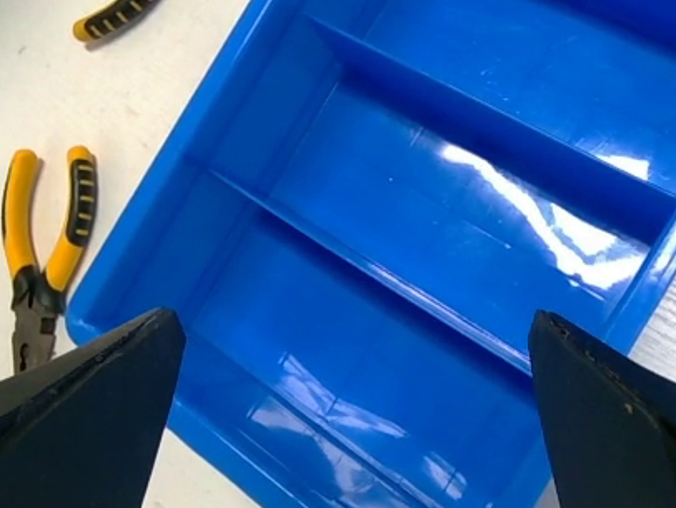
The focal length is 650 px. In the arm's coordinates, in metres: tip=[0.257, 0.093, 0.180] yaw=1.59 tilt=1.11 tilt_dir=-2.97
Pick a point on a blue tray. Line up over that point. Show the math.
Blue tray: at (508, 64)
Spot straight below the gripper: (467, 356)
Offset right in the picture ~ 0.023 m
Offset up in the picture ~ 0.141 m
Picture right, in the arm's axes = (cos(yaw), sin(yaw)) = (cos(1.59), sin(1.59)) = (-0.019, 1.000)
Picture up, in the arm's axes = (-sin(yaw), cos(yaw)) = (-1.000, -0.019)
Move = offset right * picture right + offset up * picture up = 0.023 * (-0.019, 1.000) + 0.141 * (-1.000, -0.019) = (-0.141, 0.020) m
New position = tip + move = (0.257, 0.093) + (-0.141, 0.020) = (0.116, 0.113) m
Distance to move = sqrt((-0.141)**2 + 0.020**2) = 0.142 m
Lined up already (within 0.02 m)? 0.142 >= 0.02, so no
